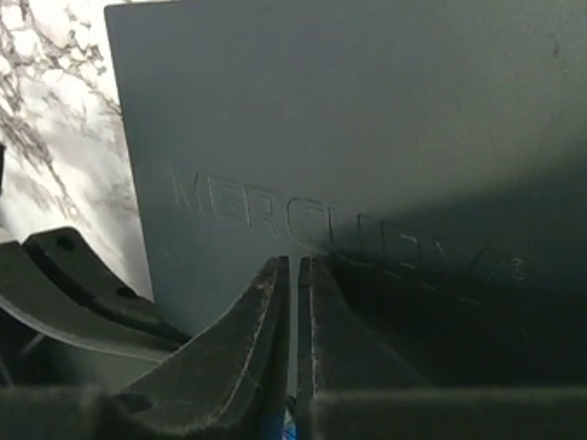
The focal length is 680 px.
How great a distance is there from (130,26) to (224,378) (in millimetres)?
125

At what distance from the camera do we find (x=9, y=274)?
0.228m

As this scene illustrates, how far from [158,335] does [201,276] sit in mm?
35

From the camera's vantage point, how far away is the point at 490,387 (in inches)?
4.85

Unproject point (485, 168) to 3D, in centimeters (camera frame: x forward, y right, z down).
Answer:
(10.8, 3.1, -0.8)

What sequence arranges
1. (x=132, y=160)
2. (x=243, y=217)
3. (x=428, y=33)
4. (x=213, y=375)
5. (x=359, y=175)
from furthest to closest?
(x=132, y=160) > (x=243, y=217) > (x=359, y=175) > (x=428, y=33) > (x=213, y=375)

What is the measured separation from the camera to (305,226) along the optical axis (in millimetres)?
149

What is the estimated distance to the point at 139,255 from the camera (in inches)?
11.17

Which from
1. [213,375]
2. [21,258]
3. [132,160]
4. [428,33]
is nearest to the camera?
[213,375]

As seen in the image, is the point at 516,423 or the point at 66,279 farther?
the point at 66,279

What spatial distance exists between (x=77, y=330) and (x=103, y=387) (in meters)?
0.021

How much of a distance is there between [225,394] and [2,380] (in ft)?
0.552

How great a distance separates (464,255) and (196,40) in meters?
0.082

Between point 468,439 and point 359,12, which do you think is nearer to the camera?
point 468,439

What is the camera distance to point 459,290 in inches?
4.75

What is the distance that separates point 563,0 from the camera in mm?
89

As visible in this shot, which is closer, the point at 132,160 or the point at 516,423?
the point at 516,423

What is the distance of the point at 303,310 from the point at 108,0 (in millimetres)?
169

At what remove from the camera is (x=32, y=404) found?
3.5cm

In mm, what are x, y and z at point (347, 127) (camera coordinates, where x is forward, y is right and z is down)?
(129, 10, -18)

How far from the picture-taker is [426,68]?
0.361 ft

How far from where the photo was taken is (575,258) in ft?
0.330

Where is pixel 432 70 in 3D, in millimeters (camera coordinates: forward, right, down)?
(109, 23, -25)
